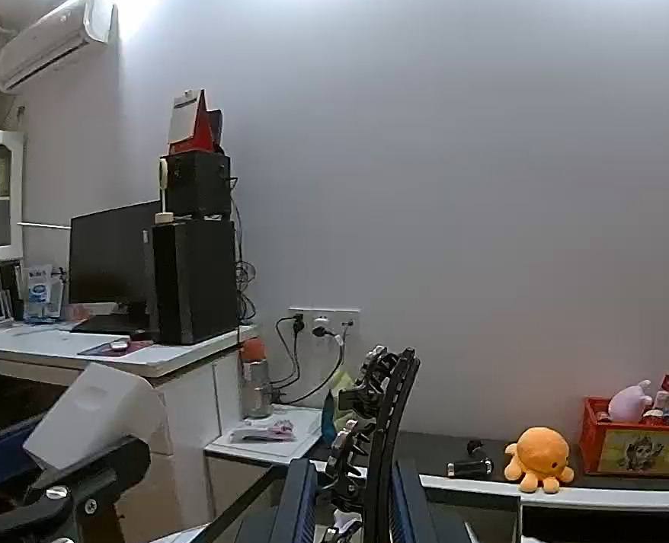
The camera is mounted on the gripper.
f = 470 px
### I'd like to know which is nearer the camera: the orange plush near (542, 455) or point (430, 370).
The orange plush near (542, 455).

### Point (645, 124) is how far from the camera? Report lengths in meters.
1.162 m.

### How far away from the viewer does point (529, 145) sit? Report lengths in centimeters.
129.4 cm.

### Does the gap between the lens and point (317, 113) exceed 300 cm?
No.

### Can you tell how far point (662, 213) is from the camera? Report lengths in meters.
1.161 m.

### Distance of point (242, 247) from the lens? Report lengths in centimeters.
163.1 cm.

